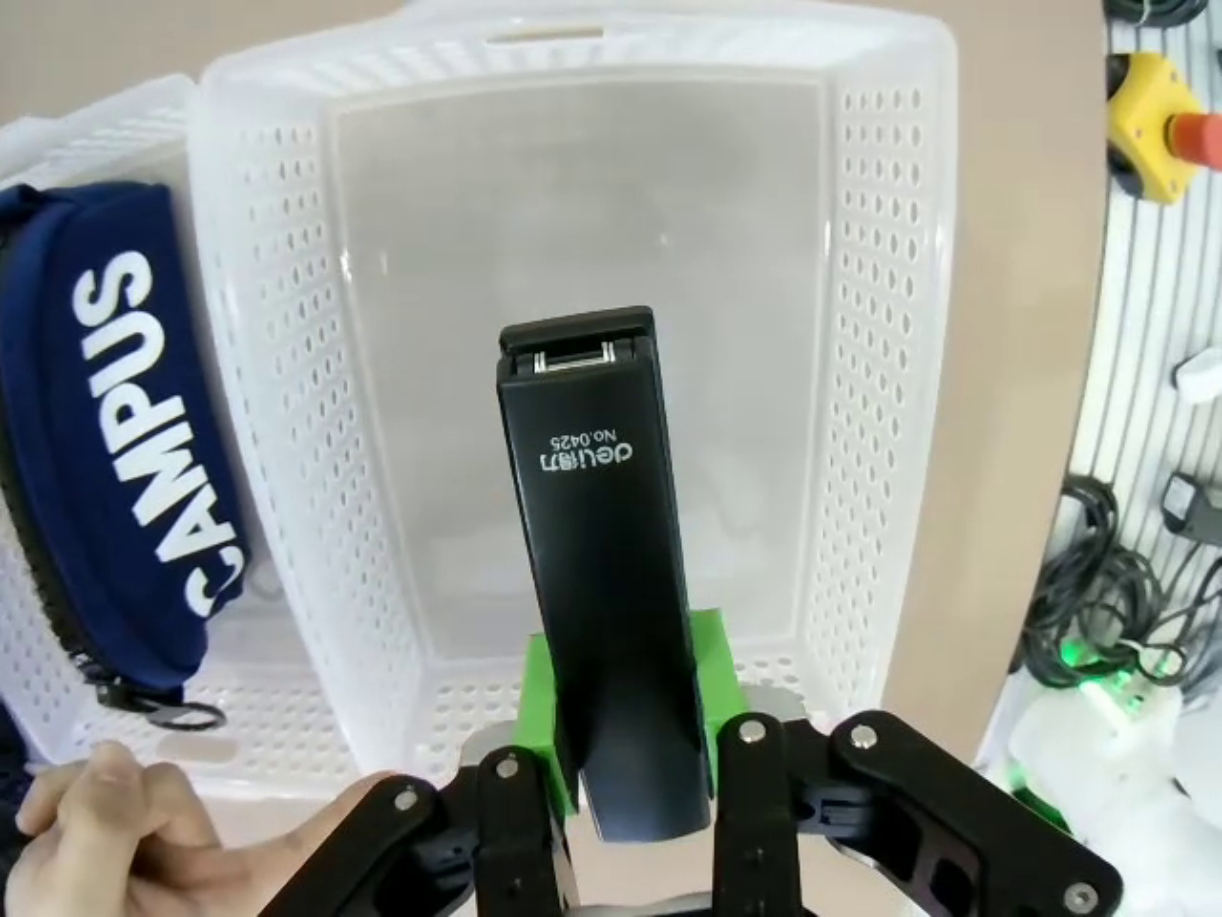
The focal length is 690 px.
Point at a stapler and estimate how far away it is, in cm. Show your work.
Position in the image: (600, 572)
Endpoints: (535, 588), (682, 569)
Span in pixels = √((682 - 535)² + (588 - 569)²) = 148 px
Real span ≈ 2.7 cm
Distance = focal length · real span / span in pixels = 690 · 2.7 / 148 = 12.6 cm
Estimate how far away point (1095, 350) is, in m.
0.416
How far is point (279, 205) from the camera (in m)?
0.194
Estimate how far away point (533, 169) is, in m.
0.231
